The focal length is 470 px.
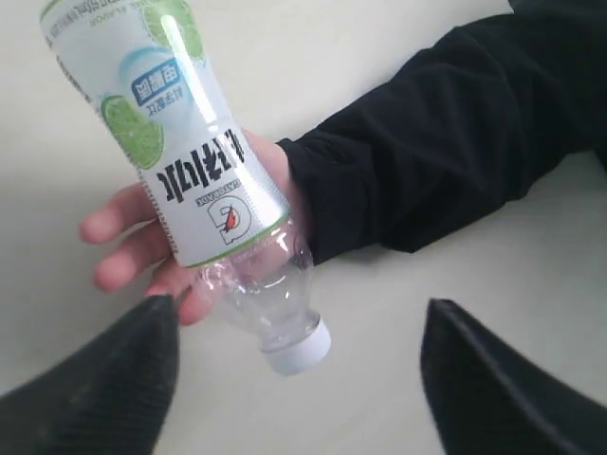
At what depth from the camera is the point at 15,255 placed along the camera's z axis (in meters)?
0.284

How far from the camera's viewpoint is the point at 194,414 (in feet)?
1.005

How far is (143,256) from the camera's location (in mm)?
228

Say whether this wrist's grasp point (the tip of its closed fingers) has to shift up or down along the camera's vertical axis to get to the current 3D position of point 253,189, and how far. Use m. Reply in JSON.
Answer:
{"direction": "up", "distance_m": 0.039}

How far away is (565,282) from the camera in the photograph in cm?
49.2

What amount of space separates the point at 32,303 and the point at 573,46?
1.393ft

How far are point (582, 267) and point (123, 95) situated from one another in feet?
1.674

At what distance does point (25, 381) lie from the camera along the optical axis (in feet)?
0.891

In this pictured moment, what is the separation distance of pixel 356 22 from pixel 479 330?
405 mm

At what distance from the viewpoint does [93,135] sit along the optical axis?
319mm

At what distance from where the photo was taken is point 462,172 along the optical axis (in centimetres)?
32.3

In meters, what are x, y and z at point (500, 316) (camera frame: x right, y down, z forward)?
(0.186, 0.103, 0.441)

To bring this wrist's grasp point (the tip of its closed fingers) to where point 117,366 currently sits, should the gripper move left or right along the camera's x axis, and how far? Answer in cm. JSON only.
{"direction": "left", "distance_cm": 3.4}

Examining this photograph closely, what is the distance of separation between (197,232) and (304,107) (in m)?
0.234

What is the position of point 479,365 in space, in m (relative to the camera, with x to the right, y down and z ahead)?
(0.033, 0.030, 0.088)

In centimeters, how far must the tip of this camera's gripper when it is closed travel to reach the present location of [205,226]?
8.5

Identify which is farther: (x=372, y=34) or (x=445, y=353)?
(x=372, y=34)

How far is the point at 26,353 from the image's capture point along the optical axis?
27.5 centimetres

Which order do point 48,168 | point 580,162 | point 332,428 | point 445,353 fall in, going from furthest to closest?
point 580,162, point 332,428, point 48,168, point 445,353

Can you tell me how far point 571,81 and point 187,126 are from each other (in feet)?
1.068

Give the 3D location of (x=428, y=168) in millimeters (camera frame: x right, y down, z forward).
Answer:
(85, -26, 315)

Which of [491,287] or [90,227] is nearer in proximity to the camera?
[90,227]

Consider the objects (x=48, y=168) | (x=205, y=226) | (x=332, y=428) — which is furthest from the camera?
(x=332, y=428)

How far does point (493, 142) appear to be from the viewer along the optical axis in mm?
341

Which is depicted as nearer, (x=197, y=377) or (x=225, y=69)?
(x=197, y=377)

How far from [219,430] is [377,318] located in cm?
14.9

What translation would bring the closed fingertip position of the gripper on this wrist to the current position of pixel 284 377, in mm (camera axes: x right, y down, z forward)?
(-14, 92, 218)
